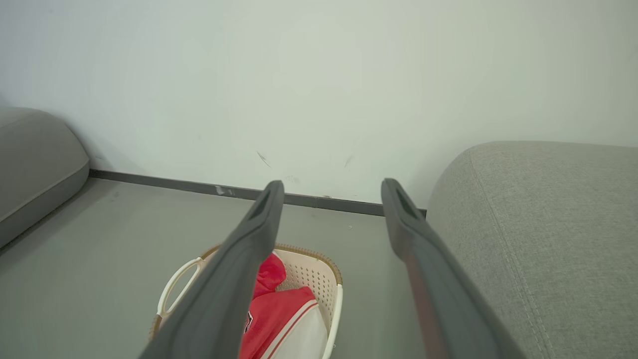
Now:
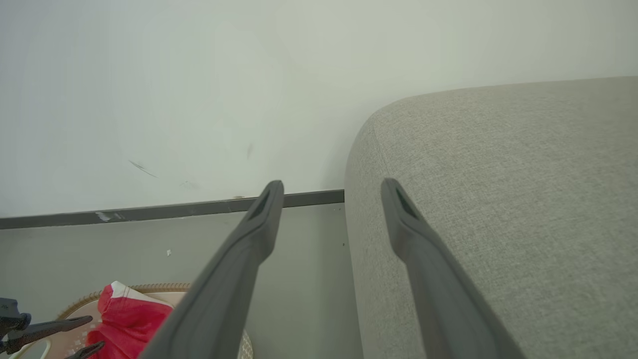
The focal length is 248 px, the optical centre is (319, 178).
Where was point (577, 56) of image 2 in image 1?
out of view
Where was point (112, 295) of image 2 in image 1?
hidden
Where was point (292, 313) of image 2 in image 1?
[363, 298]
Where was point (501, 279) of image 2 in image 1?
[563, 263]
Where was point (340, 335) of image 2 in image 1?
[403, 325]
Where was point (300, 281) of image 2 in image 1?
[371, 275]
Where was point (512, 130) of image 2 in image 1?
[587, 179]
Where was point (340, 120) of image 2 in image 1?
[432, 149]
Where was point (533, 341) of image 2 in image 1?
[578, 295]
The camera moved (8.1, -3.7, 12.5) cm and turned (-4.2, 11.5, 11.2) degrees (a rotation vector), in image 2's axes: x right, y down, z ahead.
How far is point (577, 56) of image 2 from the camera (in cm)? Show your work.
Match in image 1: out of view, so can't triangulate
Depth ~ 39.2 cm
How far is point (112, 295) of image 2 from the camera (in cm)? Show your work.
Match in image 1: hidden, so can't triangulate
Depth ~ 32.5 cm
